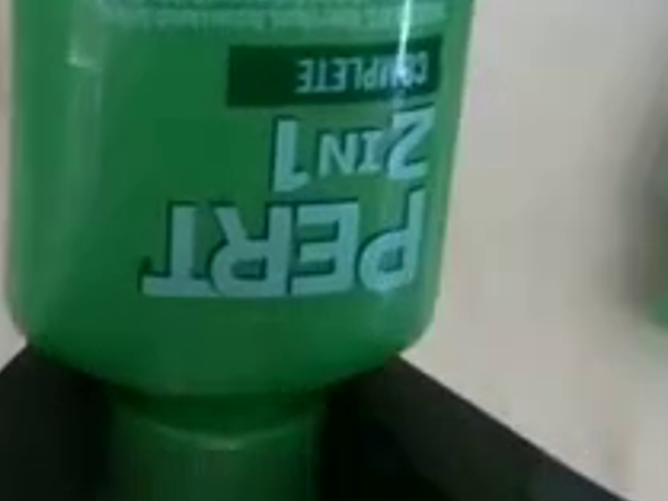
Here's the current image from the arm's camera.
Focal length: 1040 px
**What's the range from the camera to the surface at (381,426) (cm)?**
8.3 cm

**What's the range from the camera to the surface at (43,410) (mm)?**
79 mm

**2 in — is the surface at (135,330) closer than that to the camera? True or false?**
False

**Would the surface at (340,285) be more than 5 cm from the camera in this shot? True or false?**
True

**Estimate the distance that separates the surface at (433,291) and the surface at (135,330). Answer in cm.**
2.6 cm

